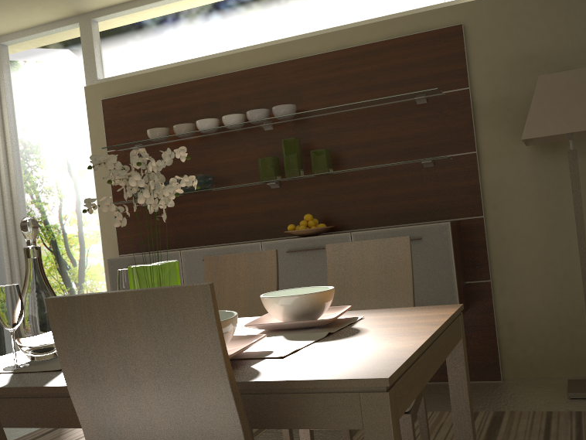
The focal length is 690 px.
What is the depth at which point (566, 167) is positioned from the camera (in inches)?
162

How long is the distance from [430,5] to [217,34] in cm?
158

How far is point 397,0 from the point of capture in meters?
4.61

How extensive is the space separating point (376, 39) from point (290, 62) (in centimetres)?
61

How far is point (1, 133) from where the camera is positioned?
5866 millimetres

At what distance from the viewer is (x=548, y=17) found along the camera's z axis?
4.14 m

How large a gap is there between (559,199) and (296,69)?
1.92 m

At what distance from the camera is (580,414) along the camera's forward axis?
3425 mm

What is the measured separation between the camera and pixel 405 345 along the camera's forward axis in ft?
5.35

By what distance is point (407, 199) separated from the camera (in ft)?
14.6

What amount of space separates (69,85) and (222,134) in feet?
5.13

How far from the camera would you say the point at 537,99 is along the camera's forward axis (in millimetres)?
3723

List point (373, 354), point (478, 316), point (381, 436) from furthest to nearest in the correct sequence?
point (478, 316) → point (373, 354) → point (381, 436)

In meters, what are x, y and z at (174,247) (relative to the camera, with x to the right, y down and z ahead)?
(-0.89, 0.20, 5.13)

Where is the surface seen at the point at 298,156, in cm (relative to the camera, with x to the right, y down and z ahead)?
(3, -42, 453)

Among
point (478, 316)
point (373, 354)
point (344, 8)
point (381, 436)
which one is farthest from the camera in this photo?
point (344, 8)

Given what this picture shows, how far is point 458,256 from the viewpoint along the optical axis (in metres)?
4.15

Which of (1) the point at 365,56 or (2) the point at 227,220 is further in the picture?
(2) the point at 227,220

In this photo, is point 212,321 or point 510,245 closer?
point 212,321

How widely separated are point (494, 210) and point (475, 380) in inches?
42.6

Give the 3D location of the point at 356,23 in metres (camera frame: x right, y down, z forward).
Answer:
(0.43, -1.34, 4.70)

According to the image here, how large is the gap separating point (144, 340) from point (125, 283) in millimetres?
1057
